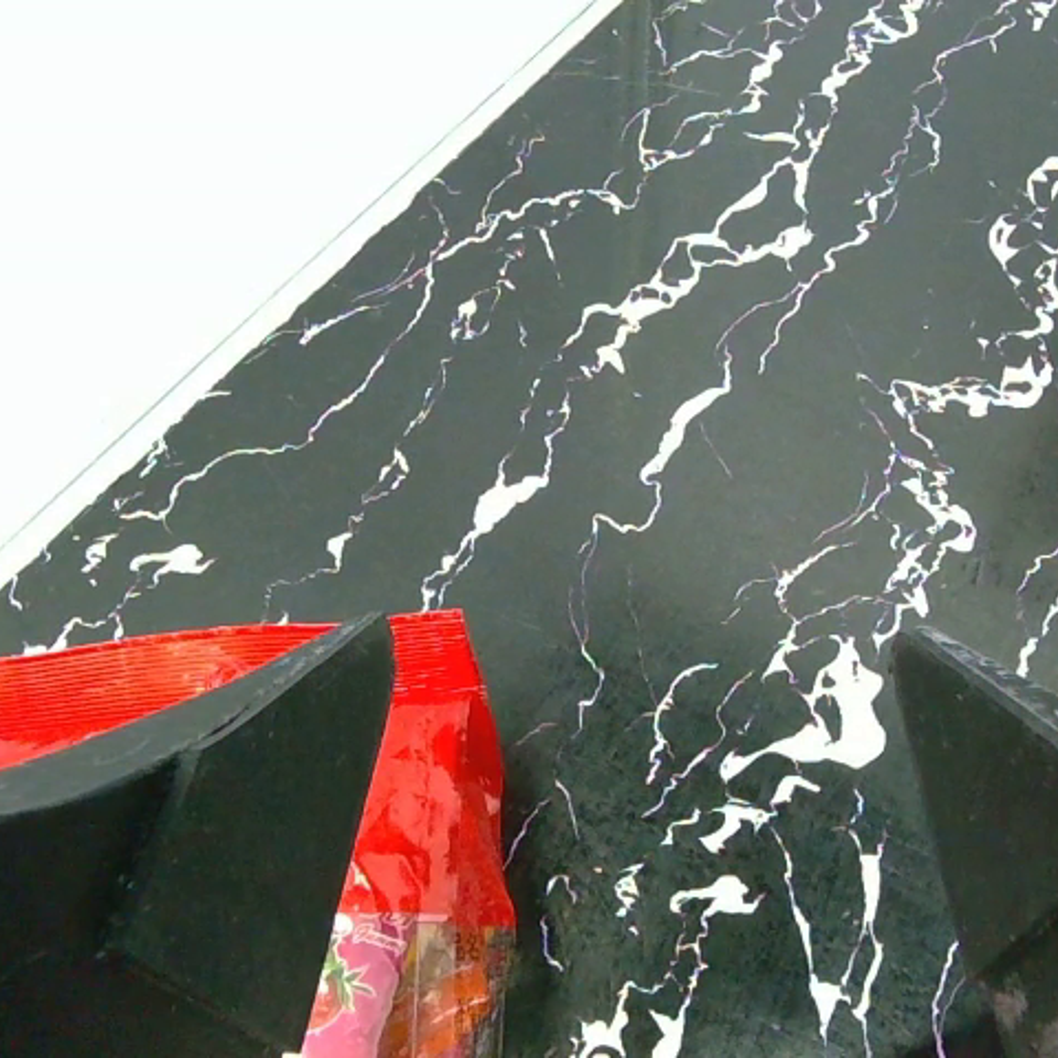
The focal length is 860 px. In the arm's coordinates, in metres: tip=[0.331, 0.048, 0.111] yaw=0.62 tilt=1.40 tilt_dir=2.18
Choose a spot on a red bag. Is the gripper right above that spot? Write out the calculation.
Red bag: pixel (426, 904)
Going straight down, the gripper lands at: (627, 793)
Error right in the picture ≈ -0.040 m
Error up in the picture ≈ -0.037 m
Picture right, in the arm's axes = (cos(yaw), sin(yaw)) = (cos(0.62), sin(0.62)) = (0.814, 0.581)
Picture up, in the arm's axes = (-sin(yaw), cos(yaw)) = (-0.581, 0.814)
Move = error right * picture right + error up * picture up = -0.040 * (0.814, 0.581) + (-0.037) * (-0.581, 0.814) = (-0.011, -0.053) m
Target = tip + move = (0.331, 0.048) + (-0.011, -0.053) = (0.320, -0.005) m
Length of the move = sqrt((-0.011)^2 + (-0.053)^2) = 0.054 m
Lined up (within 0.02 m)? 0.054 >= 0.02, so no
